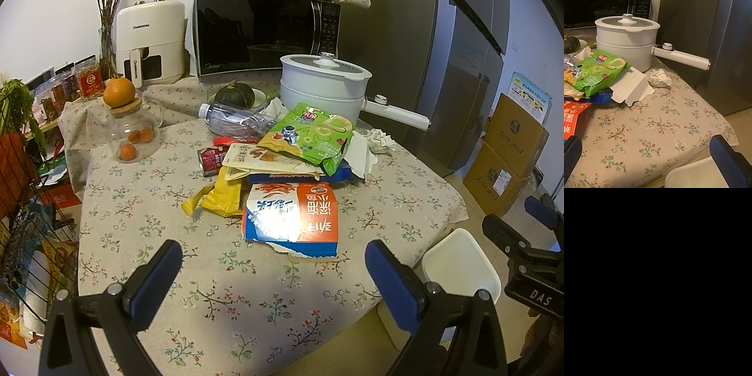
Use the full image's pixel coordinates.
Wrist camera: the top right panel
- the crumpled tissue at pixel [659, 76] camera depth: 47.8 cm.
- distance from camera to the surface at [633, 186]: 27.6 cm.
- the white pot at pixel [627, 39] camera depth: 43.7 cm.
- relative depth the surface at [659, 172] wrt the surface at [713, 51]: -26.2 cm.
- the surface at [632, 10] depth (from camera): 59.7 cm.
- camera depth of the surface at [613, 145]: 29.9 cm.
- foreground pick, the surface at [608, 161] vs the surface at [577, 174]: The surface at [577, 174].
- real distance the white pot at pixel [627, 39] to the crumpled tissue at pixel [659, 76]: 15.3 cm.
